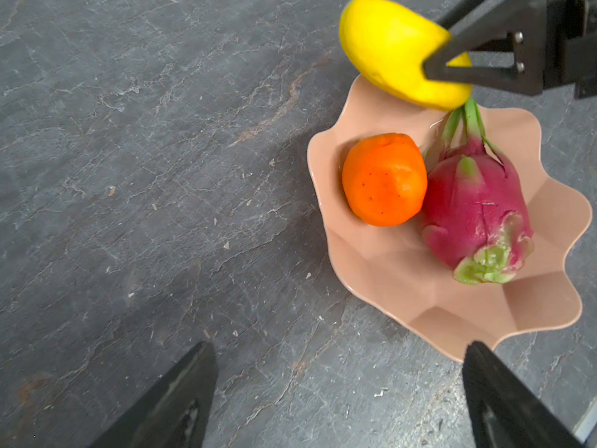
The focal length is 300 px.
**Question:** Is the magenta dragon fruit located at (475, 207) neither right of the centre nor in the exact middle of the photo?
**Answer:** No.

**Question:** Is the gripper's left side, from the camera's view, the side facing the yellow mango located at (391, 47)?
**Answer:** No.

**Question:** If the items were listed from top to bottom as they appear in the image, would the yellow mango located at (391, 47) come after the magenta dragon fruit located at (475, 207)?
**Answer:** No.

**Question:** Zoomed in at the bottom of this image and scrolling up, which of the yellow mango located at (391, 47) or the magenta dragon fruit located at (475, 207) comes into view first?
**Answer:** The magenta dragon fruit.

